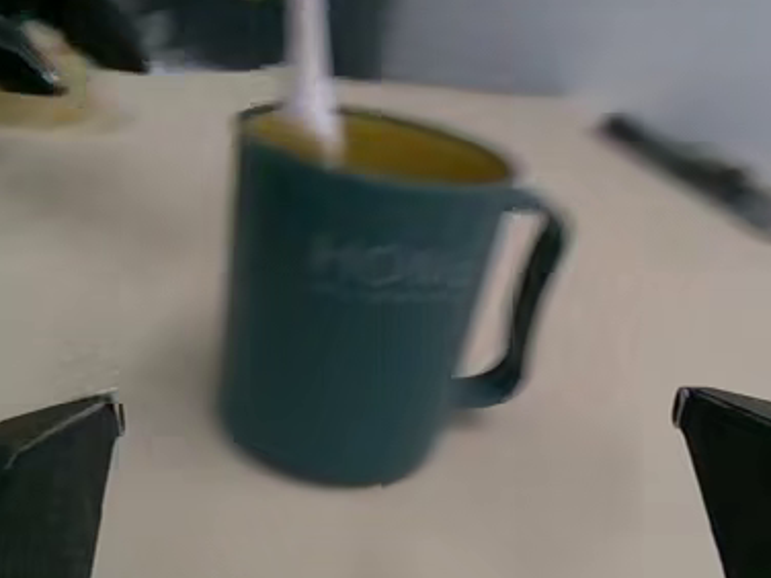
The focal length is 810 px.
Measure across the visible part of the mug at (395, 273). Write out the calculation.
True span: about 11.1 cm
Edges: (380, 485), (406, 119)
Apparent span = sqrt((406 - 380)^2 + (485 - 119)^2) = 367 px
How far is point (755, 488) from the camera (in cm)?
8.4
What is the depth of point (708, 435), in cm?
9.6
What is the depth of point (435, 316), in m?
0.21
